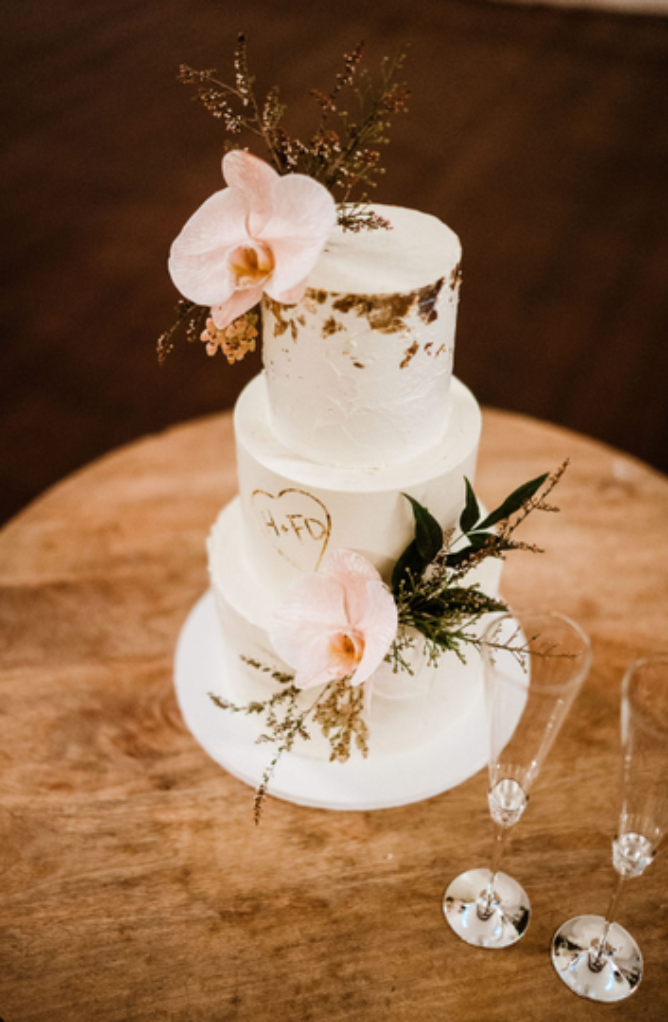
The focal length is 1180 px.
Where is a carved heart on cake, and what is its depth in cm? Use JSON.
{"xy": [294, 525], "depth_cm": 83.9}
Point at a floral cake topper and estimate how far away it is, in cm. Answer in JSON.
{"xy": [275, 199], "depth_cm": 71.5}
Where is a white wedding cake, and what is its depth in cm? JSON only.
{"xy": [352, 460], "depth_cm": 82.5}
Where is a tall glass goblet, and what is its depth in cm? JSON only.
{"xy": [515, 756], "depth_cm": 77.4}
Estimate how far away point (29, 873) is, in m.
0.83
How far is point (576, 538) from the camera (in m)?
1.10
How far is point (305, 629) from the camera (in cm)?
76.7
